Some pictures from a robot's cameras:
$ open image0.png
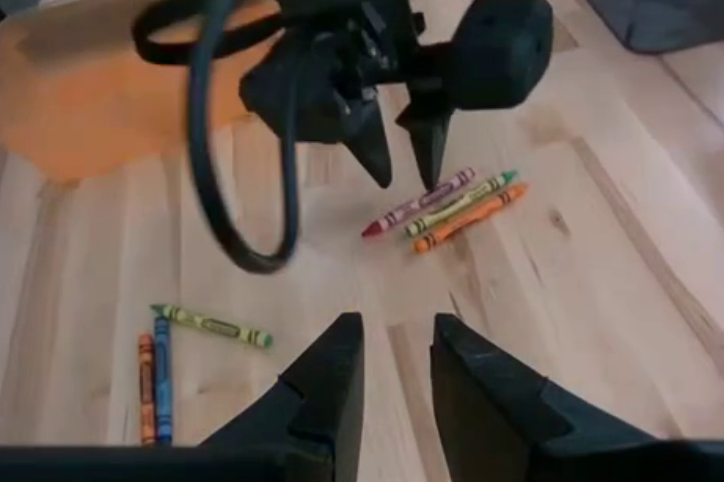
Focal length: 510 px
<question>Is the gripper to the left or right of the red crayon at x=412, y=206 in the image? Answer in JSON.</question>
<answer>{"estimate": "left"}</answer>
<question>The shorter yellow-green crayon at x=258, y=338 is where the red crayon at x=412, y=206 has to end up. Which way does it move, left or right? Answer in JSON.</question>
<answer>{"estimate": "left"}</answer>
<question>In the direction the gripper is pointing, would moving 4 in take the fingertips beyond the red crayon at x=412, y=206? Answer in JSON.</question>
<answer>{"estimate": false}</answer>
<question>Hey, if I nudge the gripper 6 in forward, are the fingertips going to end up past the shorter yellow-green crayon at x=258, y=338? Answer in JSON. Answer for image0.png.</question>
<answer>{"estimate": false}</answer>
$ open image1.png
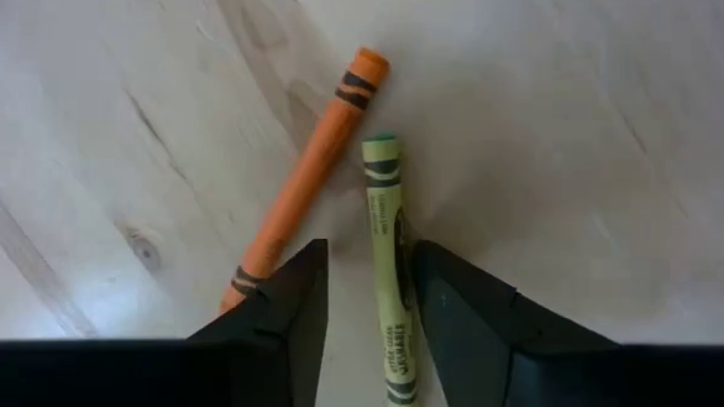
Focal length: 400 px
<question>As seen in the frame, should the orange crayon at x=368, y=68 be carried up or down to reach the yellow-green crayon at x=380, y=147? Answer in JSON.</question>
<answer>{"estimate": "down"}</answer>
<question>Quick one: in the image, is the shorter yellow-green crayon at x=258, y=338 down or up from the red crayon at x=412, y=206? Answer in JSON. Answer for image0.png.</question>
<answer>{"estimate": "down"}</answer>
